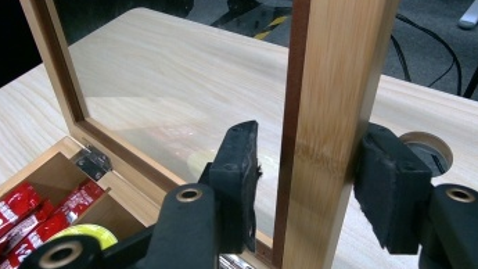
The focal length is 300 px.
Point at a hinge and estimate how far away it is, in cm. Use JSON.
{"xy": [93, 162], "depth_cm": 22.0}
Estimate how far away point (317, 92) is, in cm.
7.6
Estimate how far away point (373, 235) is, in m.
0.228
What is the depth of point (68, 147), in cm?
23.1
